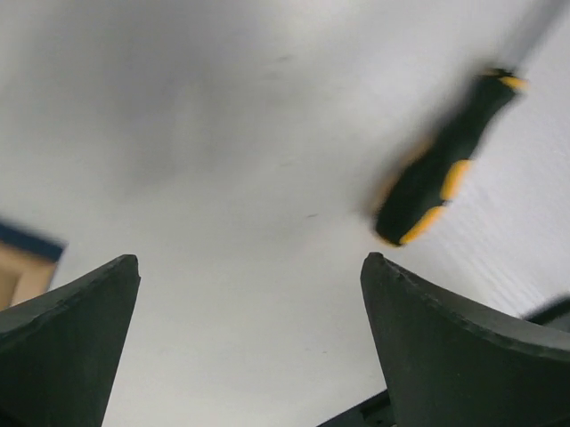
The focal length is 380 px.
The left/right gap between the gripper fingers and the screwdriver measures 9.3 centimetres right.
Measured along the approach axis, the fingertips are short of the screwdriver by 5.6 centimetres.
